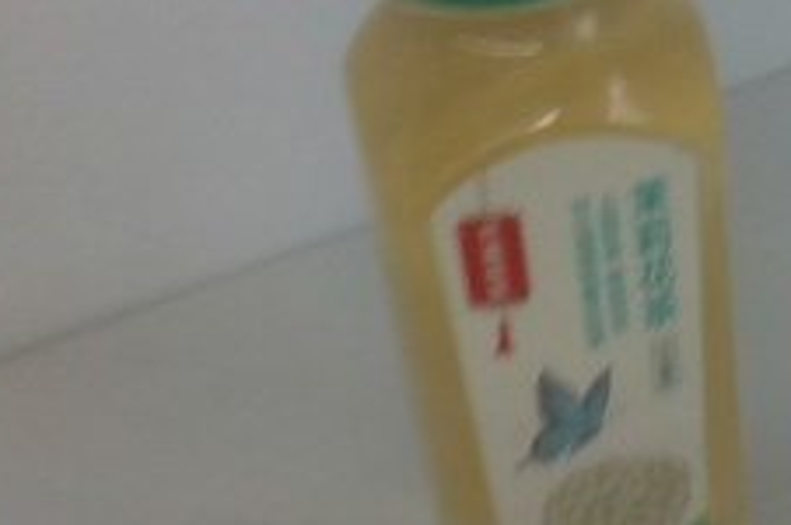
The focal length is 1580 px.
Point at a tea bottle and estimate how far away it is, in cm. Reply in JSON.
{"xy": [554, 306], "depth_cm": 26.6}
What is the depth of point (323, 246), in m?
0.469
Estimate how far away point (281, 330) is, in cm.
43.8
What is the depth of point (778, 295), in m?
0.424
